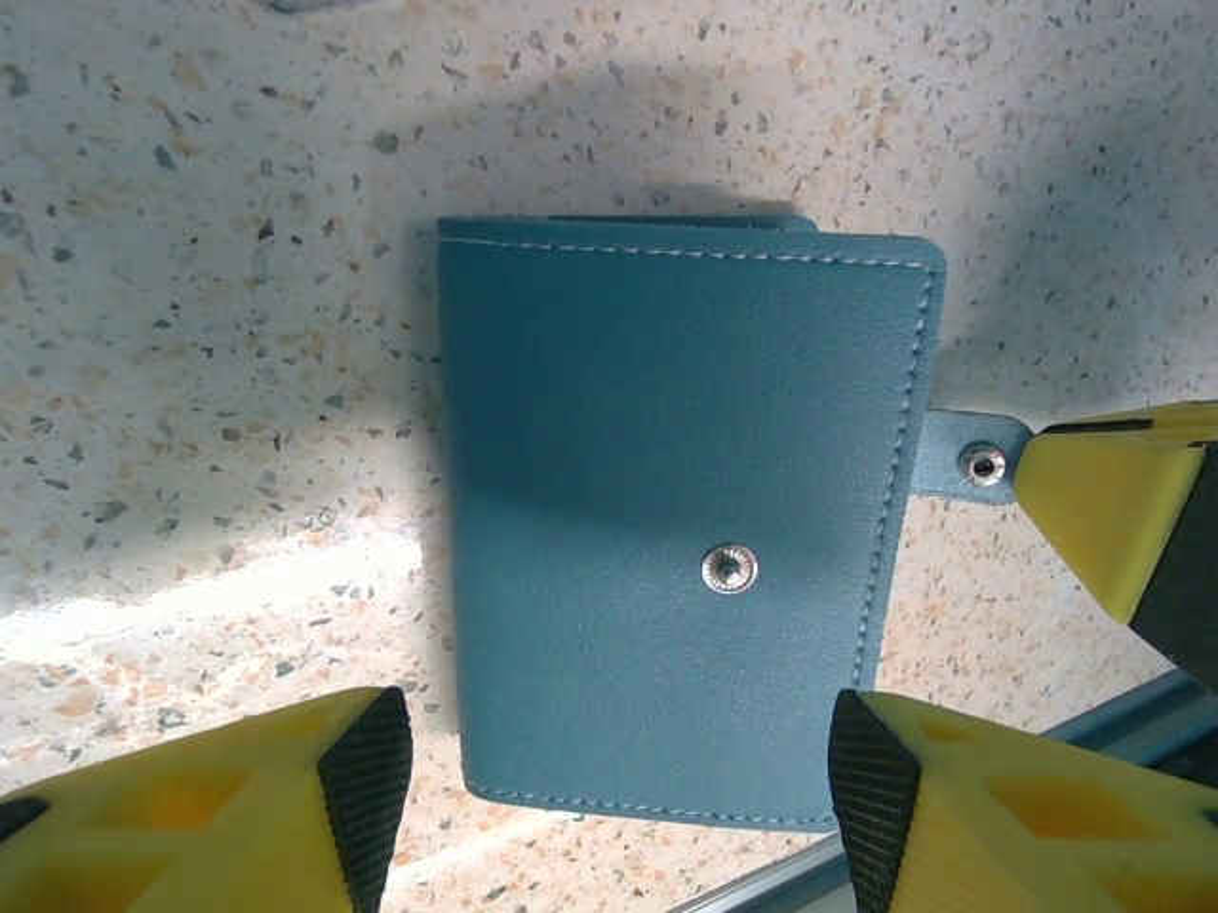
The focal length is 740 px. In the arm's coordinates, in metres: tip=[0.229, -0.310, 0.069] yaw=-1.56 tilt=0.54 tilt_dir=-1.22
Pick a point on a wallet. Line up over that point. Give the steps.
Wallet: pixel (667, 516)
Where the gripper would land: (506, 597)
Error right in the image: about 0.023 m
Error up in the image: about 0.015 m
Image right, in the arm's axes = (cos(yaw), sin(yaw)) = (cos(-1.56), sin(-1.56)) = (0.011, -1.000)
Image up, in the arm's axes = (-sin(yaw), cos(yaw)) = (1.000, 0.011)
Move = error right * image right + error up * image up = 0.023 * (0.011, -1.000) + 0.015 * (1.000, 0.011) = (0.015, -0.023) m
New position = tip + move = (0.229, -0.310) + (0.015, -0.023) = (0.244, -0.333) m
Length of the move = sqrt(0.015^2 + (-0.023)^2) = 0.027 m
Already lined up (within 0.02 m)? 0.027 >= 0.02, so no
